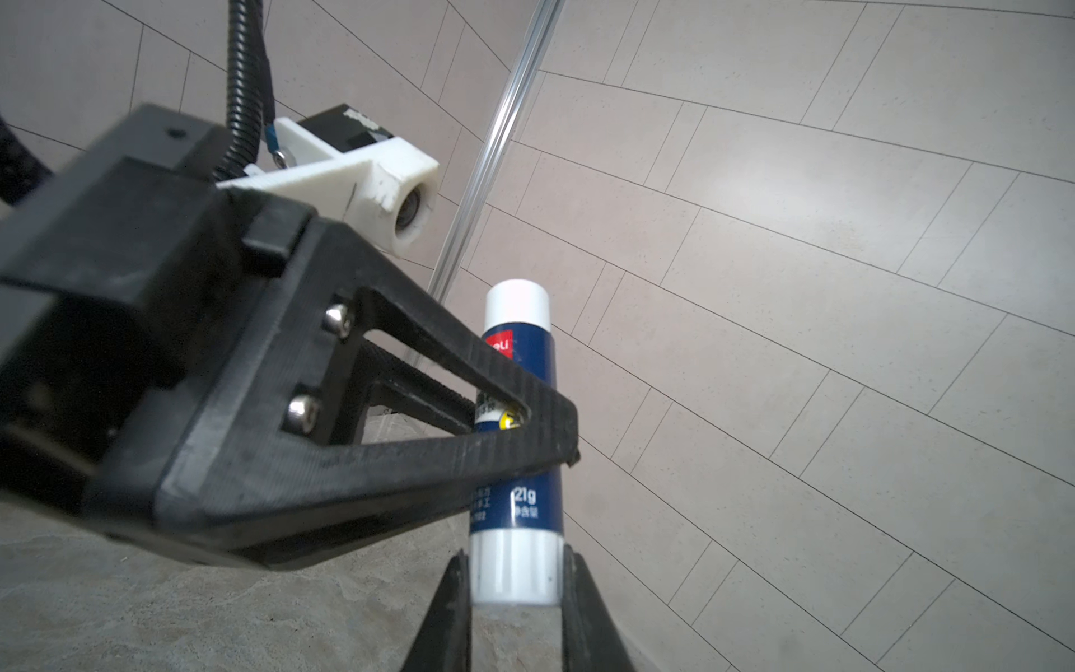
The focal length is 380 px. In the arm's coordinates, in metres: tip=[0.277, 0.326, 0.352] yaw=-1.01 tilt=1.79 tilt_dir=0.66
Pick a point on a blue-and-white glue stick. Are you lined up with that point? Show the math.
Blue-and-white glue stick: at (517, 509)
Spot straight below the gripper: (513, 578)
Error right in the image: about -0.006 m
Error up in the image: about 0.002 m
Image right, in the arm's axes = (cos(yaw), sin(yaw)) = (cos(-1.01), sin(-1.01)) = (0.532, -0.847)
Image up, in the arm's axes = (-sin(yaw), cos(yaw)) = (0.847, 0.532)
Move = error right * image right + error up * image up = -0.006 * (0.532, -0.847) + 0.002 * (0.847, 0.532) = (-0.001, 0.006) m
Target = tip + move = (0.277, 0.326) + (-0.001, 0.006) = (0.276, 0.332) m
Distance to move = sqrt((-0.001)^2 + 0.006^2) = 0.006 m
Lined up (within 0.02 m)? 0.006 < 0.02, so yes
